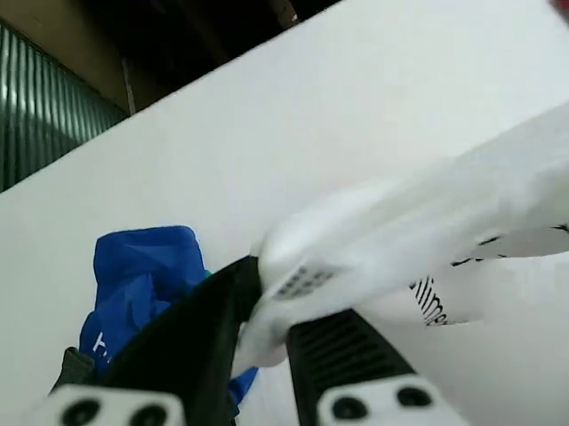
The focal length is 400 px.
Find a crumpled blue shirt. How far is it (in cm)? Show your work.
Position in the image: (134, 284)
Opposite edges: (86, 318), (186, 227)
Span in pixels = √((186 − 86)² + (318 − 227)²) = 135 px
True span ≈ 13.6 cm
Depth = focal length × true span ÷ span in pixels = 400 × 13.6 ÷ 135 = 40.3 cm
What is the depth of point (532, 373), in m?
0.289
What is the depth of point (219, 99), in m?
0.490
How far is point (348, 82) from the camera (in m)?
0.435
